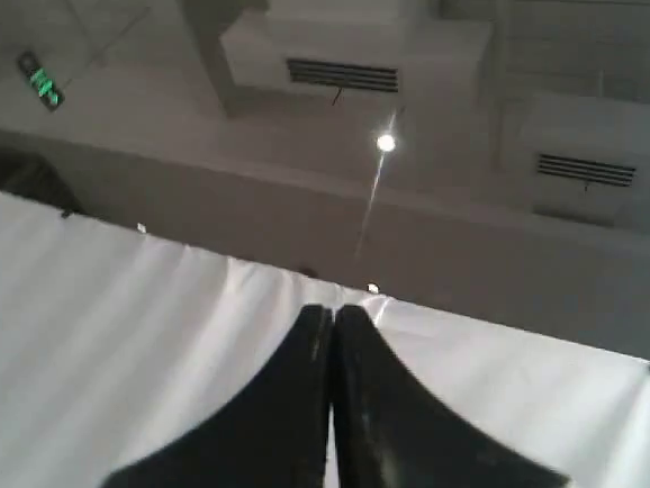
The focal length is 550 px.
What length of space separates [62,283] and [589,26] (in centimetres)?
133.6

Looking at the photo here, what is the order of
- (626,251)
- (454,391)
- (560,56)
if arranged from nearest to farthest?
(454,391) < (560,56) < (626,251)

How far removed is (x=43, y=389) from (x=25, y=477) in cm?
12.7

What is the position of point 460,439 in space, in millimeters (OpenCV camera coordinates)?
(16, 23, 68)

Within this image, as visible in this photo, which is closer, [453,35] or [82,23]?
[453,35]

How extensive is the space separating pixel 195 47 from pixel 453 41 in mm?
965

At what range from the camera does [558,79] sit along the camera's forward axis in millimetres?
1541

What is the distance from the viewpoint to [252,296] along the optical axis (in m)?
0.905

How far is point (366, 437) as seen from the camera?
6.8 centimetres

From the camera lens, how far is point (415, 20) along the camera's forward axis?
1590 mm

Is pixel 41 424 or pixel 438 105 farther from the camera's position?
pixel 438 105

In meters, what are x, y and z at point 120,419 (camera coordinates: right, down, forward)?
(-0.291, 0.250, 0.810)

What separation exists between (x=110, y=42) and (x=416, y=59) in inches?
51.05

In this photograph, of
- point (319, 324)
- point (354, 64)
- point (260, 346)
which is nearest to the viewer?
point (319, 324)

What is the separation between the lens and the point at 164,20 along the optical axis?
1.967 m

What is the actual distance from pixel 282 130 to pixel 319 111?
24.0cm

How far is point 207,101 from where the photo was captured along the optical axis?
225.9cm

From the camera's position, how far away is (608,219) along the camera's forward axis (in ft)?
6.236

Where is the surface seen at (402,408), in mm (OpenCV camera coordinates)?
(10, 22, 76)

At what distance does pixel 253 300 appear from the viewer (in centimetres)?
90.1

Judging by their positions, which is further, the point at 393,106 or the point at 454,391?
the point at 393,106

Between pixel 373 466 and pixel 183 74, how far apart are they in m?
2.299

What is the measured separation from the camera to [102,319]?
919 mm
